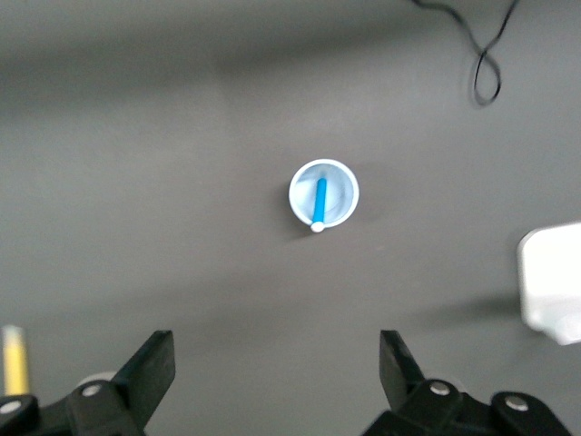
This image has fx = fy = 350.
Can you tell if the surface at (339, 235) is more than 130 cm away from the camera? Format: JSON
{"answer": false}
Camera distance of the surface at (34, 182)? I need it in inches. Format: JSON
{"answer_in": 22.0}
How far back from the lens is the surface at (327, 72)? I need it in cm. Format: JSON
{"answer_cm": 53.6}
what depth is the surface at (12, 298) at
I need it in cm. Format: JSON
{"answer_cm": 59.0}
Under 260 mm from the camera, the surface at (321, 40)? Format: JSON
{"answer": false}
